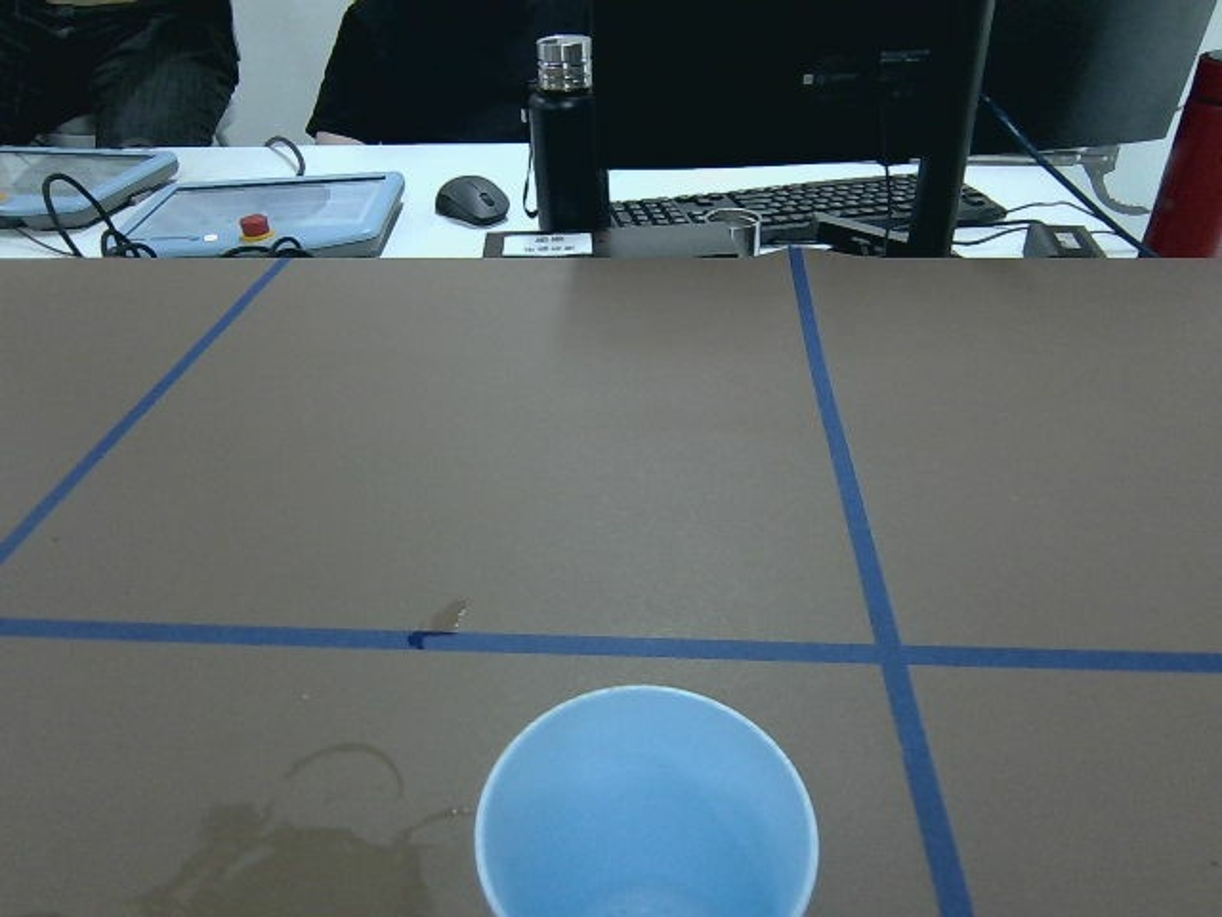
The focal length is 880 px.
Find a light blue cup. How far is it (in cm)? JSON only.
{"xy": [642, 801], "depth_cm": 24.5}
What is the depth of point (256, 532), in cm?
41.8
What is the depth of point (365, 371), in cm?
54.5
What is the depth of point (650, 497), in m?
0.432
